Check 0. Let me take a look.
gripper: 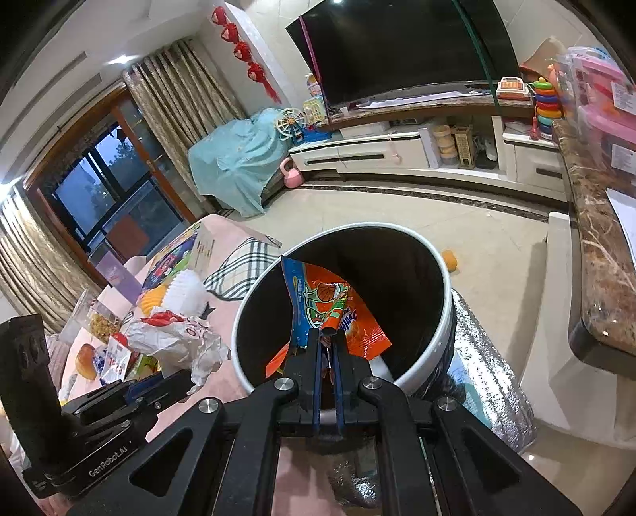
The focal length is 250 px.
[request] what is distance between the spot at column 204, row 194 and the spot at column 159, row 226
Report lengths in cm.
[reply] 179.7
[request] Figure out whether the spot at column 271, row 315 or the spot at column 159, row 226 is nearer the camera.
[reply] spot at column 271, row 315
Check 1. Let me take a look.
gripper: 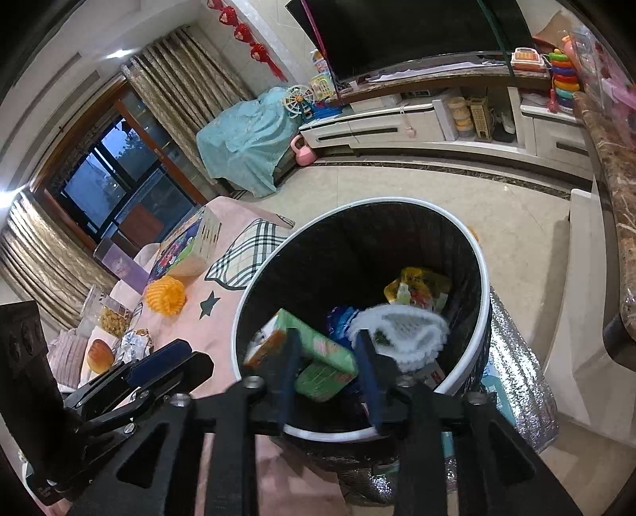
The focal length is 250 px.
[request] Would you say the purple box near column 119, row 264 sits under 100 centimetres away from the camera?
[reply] yes
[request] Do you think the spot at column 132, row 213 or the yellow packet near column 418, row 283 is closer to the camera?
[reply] yellow packet near column 418, row 283
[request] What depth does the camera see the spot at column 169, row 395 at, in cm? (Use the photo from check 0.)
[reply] 12.2
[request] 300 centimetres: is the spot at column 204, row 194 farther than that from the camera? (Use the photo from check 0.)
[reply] no
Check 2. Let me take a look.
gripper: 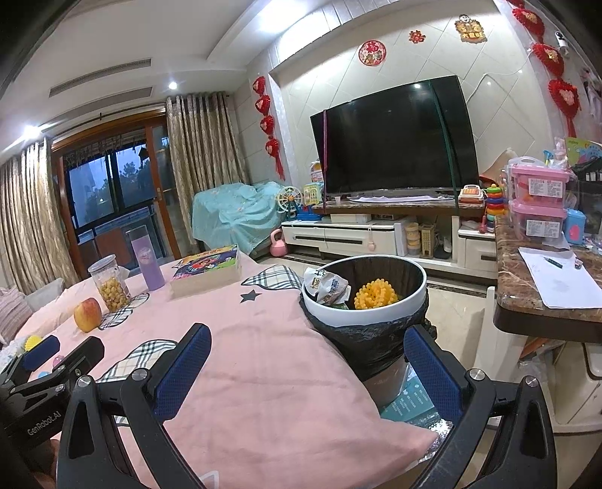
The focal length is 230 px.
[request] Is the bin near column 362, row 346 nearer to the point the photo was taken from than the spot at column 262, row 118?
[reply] yes
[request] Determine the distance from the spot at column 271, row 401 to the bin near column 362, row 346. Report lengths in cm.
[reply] 12.8
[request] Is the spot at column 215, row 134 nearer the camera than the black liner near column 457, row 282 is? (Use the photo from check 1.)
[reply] no
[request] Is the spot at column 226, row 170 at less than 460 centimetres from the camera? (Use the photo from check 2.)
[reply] yes
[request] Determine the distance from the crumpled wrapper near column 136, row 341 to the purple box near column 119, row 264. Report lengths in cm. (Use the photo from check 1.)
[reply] 27.8
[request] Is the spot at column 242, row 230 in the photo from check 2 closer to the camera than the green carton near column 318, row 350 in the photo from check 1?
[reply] no
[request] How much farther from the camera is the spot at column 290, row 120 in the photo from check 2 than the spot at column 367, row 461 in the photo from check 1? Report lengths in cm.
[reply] 198.3
